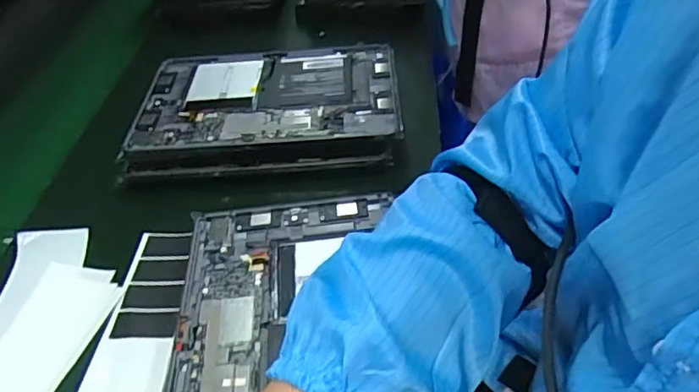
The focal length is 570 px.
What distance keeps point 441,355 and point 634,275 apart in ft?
0.379

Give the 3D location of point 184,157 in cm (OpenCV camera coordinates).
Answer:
(-15.5, -3.6, 53.4)

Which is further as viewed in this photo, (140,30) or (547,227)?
(140,30)

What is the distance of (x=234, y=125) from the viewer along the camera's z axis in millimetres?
550

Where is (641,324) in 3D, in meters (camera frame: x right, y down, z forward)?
(0.116, 0.052, 0.227)

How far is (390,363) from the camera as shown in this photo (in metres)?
0.279

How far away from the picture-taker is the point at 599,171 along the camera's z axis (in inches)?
10.17

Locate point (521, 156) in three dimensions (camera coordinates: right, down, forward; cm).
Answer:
(9.3, -2.1, 30.7)

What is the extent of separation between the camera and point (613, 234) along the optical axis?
230 millimetres

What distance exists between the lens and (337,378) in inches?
10.89

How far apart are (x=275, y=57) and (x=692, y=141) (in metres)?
0.496

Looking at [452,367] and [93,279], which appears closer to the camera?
[452,367]

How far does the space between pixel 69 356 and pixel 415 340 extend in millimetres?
271

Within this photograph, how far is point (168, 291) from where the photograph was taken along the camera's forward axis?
460 mm

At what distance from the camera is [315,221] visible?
469mm

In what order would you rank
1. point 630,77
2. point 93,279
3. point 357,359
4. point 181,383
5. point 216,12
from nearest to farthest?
point 630,77
point 357,359
point 181,383
point 93,279
point 216,12

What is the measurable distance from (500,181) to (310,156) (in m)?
0.249

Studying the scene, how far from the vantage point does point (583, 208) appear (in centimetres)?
27.4

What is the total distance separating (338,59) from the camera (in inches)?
24.50

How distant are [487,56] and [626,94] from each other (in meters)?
0.527

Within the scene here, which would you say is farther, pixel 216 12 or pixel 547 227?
pixel 216 12

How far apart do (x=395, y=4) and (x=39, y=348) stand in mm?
581

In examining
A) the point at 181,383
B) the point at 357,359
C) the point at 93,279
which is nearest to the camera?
the point at 357,359
